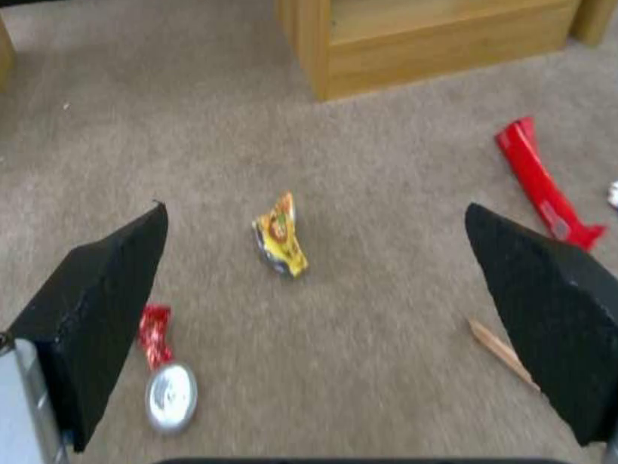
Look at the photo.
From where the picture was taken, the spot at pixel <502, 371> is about 420 mm away.
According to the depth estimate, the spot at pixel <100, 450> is 365 mm from the camera.
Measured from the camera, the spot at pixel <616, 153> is 637 mm away.
